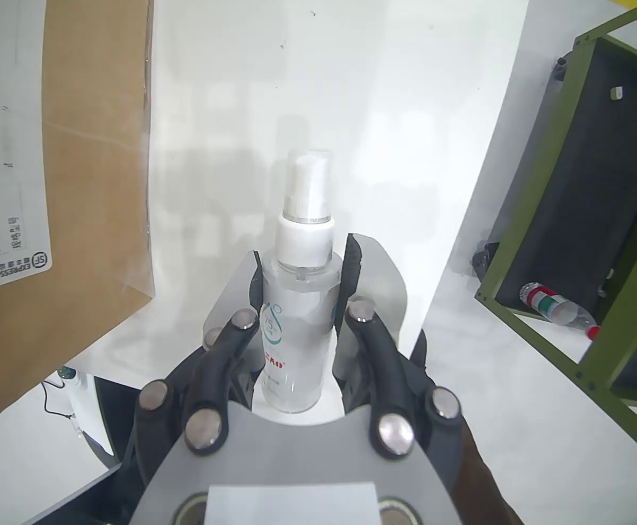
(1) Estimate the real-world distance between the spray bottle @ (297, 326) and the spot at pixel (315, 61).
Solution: 0.139 m
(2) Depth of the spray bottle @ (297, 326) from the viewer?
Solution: It's roughly 0.113 m from the lens.
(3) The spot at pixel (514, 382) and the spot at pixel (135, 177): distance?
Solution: I'd say 1.259 m.
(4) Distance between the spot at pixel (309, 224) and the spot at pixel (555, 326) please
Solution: I'd say 1.076 m.
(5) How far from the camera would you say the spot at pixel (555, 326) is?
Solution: That's 0.814 m.
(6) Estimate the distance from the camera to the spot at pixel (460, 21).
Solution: Depth: 0.121 m.
